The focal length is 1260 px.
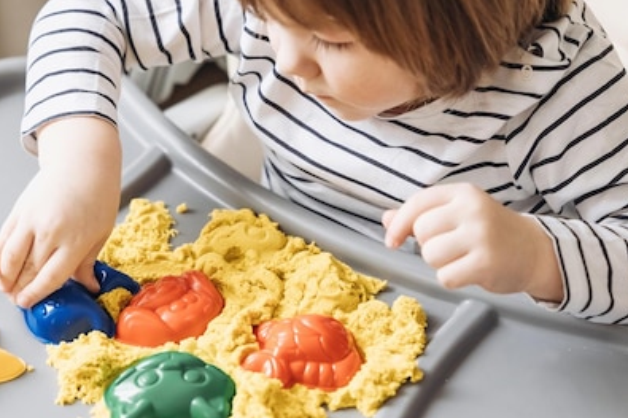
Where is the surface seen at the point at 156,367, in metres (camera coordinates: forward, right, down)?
(0.65, -0.08, 0.08)

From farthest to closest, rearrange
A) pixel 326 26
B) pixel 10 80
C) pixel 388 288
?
pixel 10 80 > pixel 388 288 > pixel 326 26

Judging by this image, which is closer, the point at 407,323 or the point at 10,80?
the point at 407,323

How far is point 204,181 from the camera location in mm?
817

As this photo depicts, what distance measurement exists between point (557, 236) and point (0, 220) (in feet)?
1.11

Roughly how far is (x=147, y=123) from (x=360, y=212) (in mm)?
158

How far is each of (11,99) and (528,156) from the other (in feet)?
1.21

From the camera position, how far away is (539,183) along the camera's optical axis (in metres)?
0.76

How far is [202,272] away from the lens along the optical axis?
735 mm

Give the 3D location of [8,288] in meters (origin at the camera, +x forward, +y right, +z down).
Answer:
(0.69, -0.17, 0.04)

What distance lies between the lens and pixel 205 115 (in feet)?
3.70

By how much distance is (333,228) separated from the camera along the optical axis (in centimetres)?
78

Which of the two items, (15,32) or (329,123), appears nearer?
(329,123)

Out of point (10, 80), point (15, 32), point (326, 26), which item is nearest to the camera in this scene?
point (326, 26)

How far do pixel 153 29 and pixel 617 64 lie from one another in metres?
0.30

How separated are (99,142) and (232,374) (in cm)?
17

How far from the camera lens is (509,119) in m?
0.74

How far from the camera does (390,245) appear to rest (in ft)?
2.14

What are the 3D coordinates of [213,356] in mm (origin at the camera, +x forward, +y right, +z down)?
(675, -54, 80)

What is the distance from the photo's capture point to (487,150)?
761 millimetres

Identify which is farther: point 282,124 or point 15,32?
point 15,32

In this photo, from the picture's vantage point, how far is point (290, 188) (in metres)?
0.87

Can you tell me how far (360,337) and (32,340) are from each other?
0.18m
